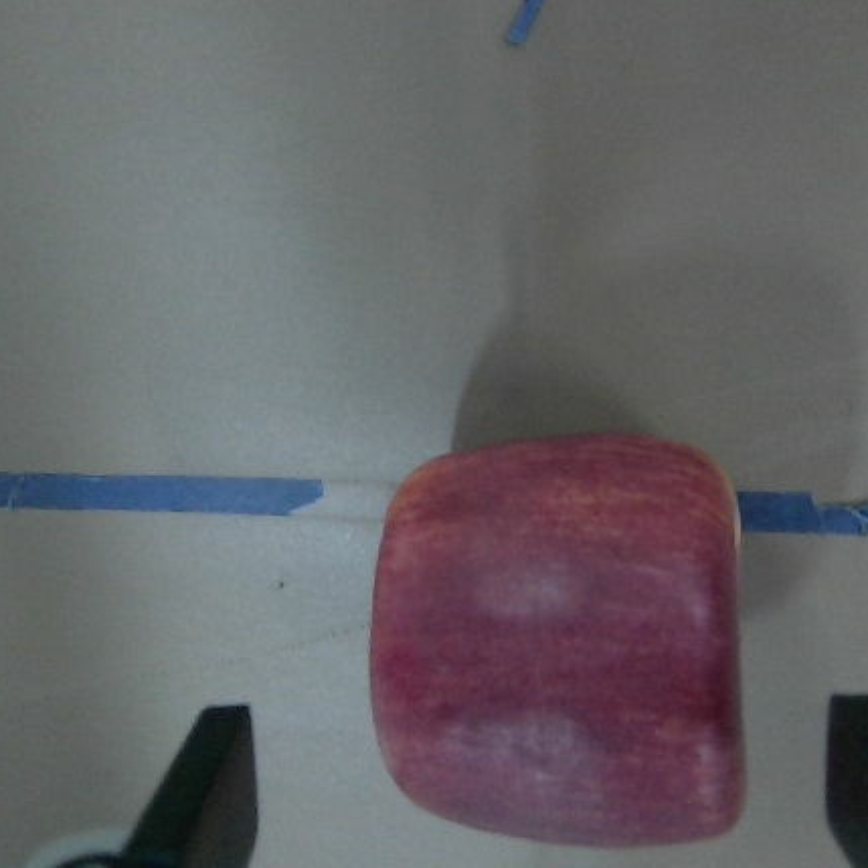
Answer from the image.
Is the apple less than 3 centimetres away from the gripper tips or not? (Y/N)
=> Y
